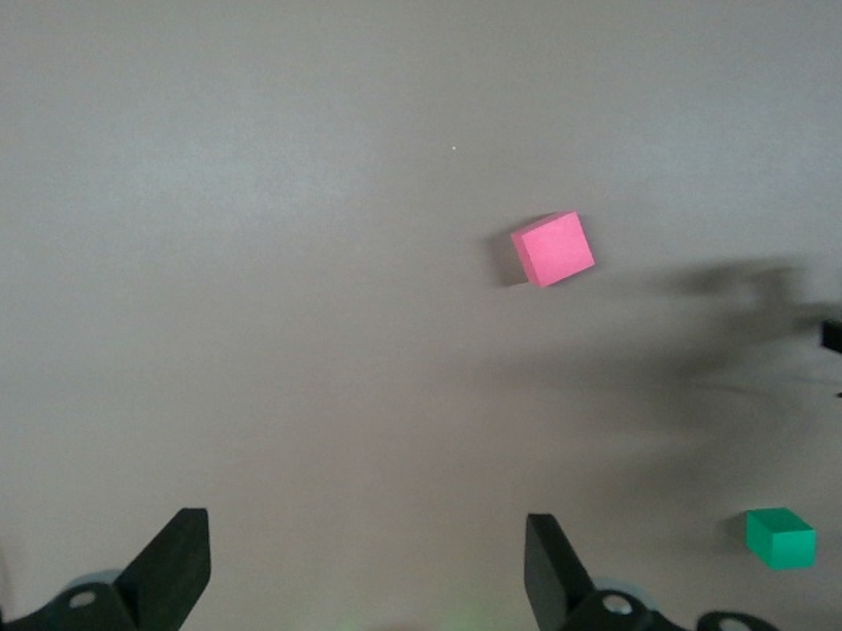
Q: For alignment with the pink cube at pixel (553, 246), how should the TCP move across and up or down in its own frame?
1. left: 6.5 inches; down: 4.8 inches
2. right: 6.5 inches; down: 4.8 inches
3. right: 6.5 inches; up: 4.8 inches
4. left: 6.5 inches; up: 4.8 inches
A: 3.
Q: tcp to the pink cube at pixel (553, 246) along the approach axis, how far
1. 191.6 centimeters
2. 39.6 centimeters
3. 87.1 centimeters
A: 2.
